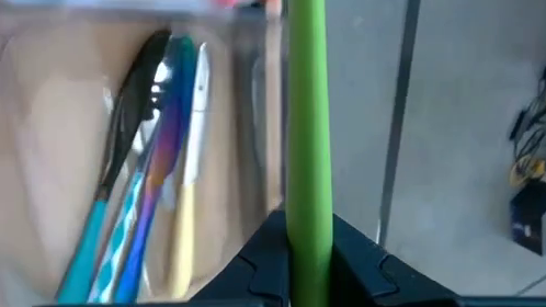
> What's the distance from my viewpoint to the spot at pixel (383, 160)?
168.5 centimeters
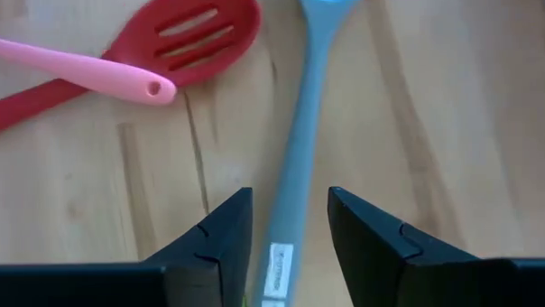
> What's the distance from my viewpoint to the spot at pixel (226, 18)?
16.4 centimeters
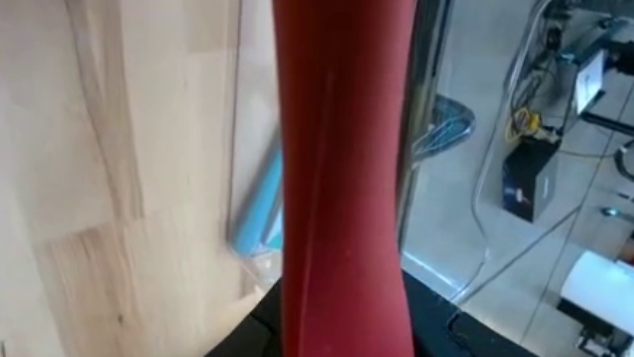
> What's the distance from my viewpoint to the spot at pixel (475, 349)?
6.5 centimeters
